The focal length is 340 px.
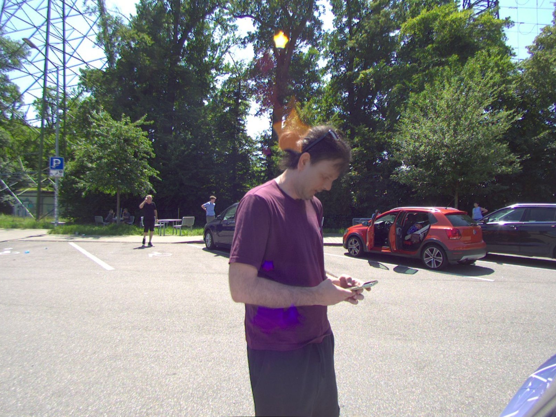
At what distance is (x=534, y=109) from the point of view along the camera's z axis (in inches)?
883

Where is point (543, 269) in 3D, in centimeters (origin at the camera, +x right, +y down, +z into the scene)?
(636, 140, 856)

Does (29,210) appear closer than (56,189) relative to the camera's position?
No

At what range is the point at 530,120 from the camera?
21.8 meters

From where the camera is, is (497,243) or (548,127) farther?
(548,127)

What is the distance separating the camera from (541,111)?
21.8 meters

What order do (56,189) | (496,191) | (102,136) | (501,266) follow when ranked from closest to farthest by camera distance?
(501,266) < (102,136) < (496,191) < (56,189)

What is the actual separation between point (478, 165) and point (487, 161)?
0.54 meters

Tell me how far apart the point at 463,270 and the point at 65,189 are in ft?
103

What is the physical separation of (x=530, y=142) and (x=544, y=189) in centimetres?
266

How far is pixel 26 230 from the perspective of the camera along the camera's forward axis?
58.6 feet

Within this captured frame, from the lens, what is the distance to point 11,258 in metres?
9.21

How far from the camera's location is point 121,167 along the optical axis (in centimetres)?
1768

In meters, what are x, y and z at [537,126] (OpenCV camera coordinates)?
(15.56, -4.75, 21.33)

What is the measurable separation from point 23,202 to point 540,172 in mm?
45987

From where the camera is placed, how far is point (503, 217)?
36.7 feet

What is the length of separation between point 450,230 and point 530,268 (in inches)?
93.4

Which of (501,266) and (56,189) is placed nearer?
(501,266)

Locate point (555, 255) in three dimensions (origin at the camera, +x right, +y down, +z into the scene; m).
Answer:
(7.04, 1.14, 9.07)

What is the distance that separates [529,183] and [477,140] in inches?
419

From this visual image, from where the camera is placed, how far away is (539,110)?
21.0 meters

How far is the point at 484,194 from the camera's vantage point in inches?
839

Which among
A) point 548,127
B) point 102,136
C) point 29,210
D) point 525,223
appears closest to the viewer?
point 525,223
